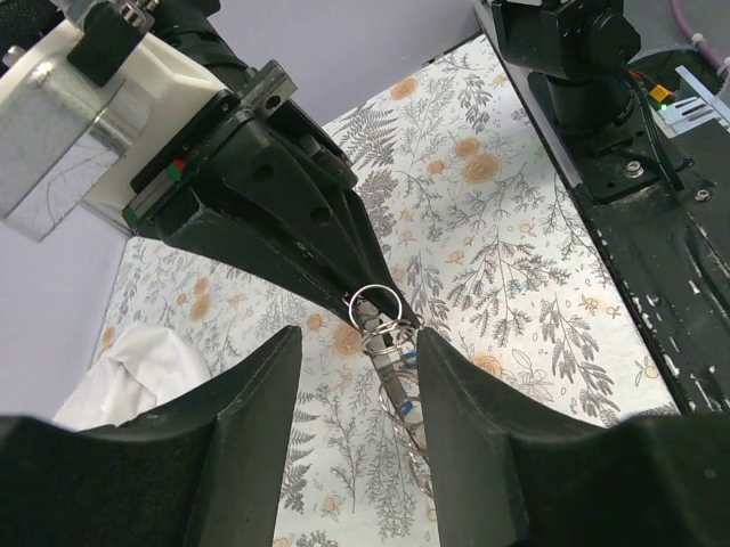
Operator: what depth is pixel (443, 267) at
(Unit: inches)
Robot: 16.9 in
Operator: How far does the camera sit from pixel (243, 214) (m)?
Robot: 0.169 m
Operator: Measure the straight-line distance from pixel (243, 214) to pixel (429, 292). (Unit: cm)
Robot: 27.8 cm
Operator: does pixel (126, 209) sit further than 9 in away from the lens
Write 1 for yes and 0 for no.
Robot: 0
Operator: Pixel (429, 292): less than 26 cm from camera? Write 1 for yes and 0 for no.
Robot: 0
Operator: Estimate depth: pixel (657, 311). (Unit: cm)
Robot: 31.3 cm
